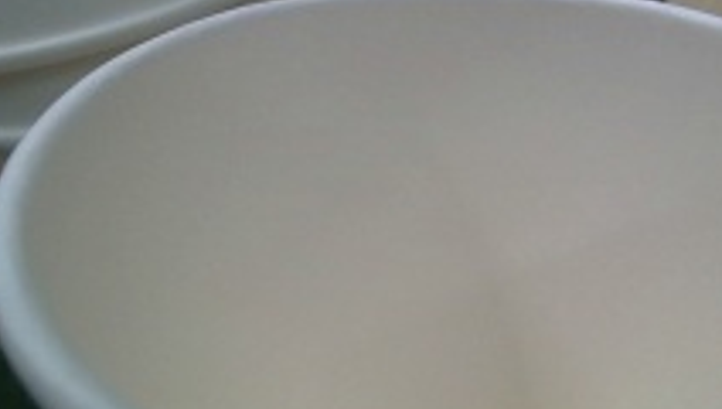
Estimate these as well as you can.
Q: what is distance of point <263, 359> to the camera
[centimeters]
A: Approximately 9.9 centimeters.
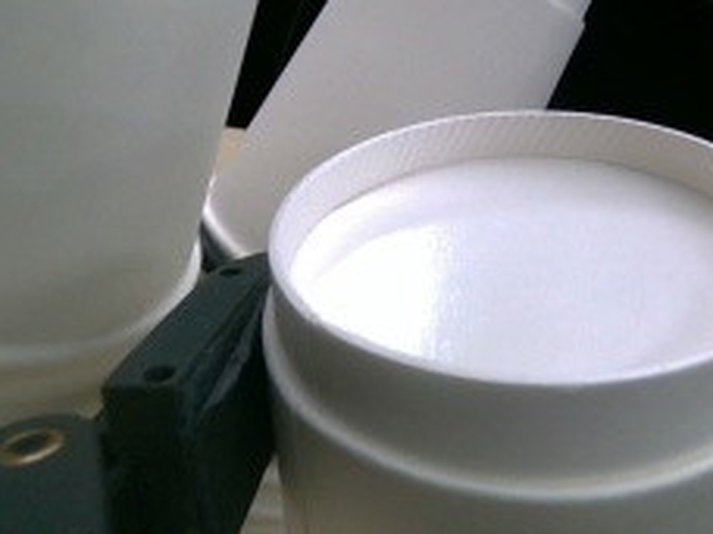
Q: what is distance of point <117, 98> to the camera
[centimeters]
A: Approximately 10.4 centimeters.
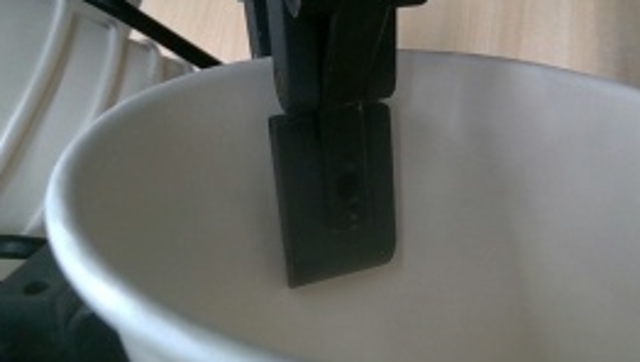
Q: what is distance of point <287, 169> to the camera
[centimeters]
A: Approximately 9.0 centimeters.
